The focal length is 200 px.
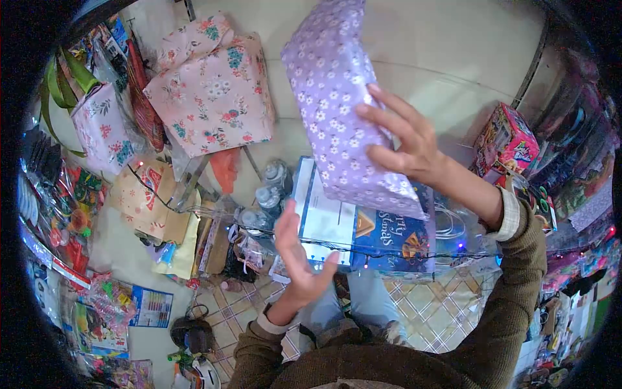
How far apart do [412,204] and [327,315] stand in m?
0.487

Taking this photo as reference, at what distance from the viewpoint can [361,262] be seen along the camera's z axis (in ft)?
1.352

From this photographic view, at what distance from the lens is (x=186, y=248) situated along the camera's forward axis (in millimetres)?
665

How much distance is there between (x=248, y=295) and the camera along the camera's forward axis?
40.90 inches

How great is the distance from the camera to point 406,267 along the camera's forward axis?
40.7cm

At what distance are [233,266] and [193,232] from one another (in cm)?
31.2

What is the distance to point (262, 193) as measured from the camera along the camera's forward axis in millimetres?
499

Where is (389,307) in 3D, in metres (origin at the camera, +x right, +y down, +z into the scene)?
(0.210, 0.369, 0.542)

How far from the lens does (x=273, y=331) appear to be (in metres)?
0.297

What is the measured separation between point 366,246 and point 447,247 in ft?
0.840

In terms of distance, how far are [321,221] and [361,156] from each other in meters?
0.267

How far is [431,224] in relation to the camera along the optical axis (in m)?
0.445

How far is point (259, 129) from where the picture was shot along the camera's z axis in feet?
1.164

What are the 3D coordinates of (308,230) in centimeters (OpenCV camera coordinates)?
(-3.3, 8.0, 42.3)

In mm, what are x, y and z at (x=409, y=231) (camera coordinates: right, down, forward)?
(205, 92, 442)

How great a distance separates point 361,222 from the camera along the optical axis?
0.451 m
